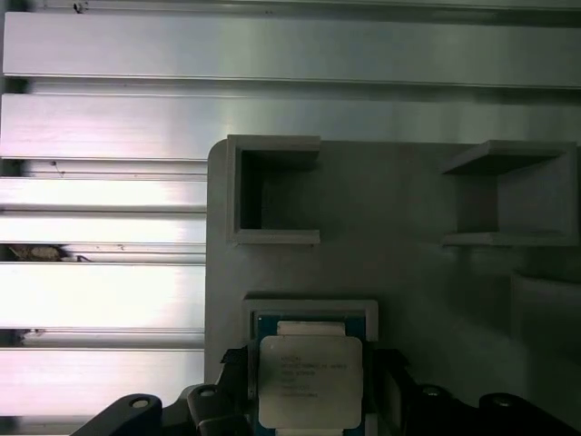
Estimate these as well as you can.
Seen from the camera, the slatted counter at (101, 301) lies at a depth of 16.7 centimeters.
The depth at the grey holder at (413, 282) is 16.4 centimeters.
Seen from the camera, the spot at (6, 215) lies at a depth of 16.8 centimeters.
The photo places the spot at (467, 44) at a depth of 17.5 centimeters.
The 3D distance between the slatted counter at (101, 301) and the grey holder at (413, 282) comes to 14.5 centimeters.
